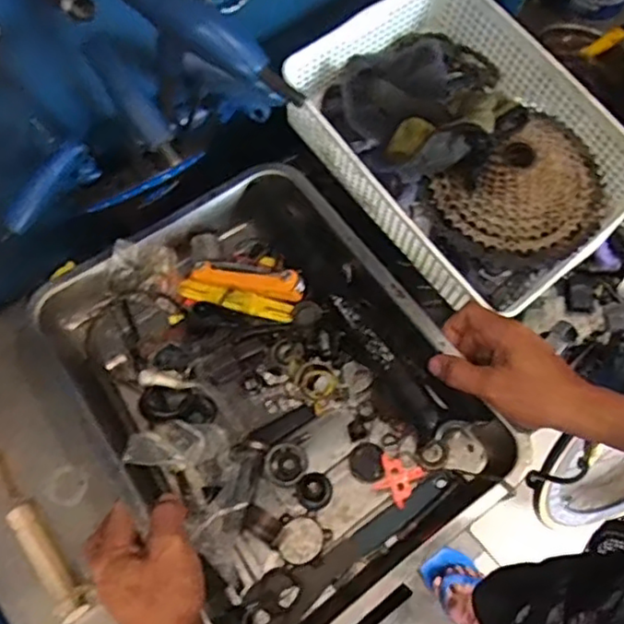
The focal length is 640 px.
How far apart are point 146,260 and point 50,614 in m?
0.311

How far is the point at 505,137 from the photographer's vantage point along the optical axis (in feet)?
1.997

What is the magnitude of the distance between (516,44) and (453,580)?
3.446 feet

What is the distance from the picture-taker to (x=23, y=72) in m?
0.516

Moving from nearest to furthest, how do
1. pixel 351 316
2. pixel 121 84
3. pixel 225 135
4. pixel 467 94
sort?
1. pixel 121 84
2. pixel 351 316
3. pixel 467 94
4. pixel 225 135

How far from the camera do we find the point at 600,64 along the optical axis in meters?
0.816

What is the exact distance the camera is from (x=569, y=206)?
0.618 m

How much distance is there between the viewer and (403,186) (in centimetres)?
63.4

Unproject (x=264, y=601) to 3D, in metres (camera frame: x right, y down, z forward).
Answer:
(-0.035, 0.227, 0.518)

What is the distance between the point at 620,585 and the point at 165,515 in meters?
0.327

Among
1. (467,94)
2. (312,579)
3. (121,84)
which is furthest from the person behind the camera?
(467,94)

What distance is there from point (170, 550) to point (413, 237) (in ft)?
1.073

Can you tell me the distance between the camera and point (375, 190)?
59.8 cm

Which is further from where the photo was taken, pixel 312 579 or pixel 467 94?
pixel 467 94

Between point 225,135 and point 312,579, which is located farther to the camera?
point 225,135

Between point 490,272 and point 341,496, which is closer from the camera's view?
point 341,496

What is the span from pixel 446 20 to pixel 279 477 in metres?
0.542

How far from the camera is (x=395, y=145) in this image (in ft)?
2.038

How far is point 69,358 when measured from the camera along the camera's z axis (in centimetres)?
61.3

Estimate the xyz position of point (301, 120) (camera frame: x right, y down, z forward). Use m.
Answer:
(-0.009, -0.192, 0.638)

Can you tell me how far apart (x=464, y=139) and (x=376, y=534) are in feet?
1.201

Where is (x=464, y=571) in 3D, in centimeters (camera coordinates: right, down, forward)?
(31.5, 53.1, 131.3)

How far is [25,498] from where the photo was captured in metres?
0.609
